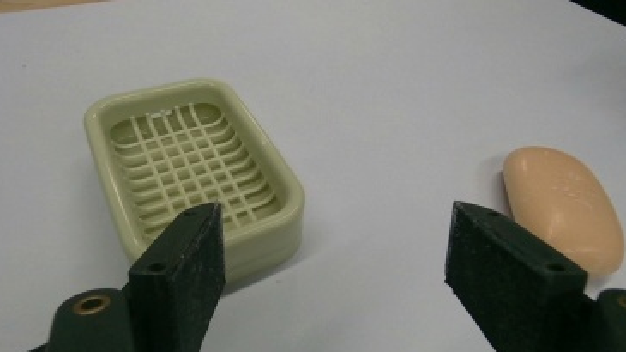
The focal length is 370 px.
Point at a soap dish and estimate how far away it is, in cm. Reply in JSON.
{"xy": [184, 150], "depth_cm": 21.6}
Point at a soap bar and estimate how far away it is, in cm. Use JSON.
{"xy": [559, 203], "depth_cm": 20.1}
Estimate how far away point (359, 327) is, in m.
0.172
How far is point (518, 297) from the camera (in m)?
0.074
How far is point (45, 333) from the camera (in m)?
0.157
